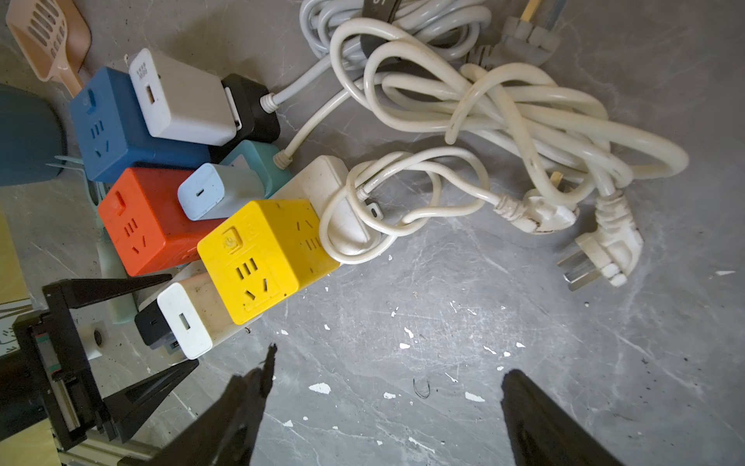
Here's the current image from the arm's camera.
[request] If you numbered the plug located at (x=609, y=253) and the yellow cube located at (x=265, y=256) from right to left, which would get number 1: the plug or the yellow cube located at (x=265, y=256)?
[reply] the plug
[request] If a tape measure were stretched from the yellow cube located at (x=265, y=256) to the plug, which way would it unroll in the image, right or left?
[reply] right
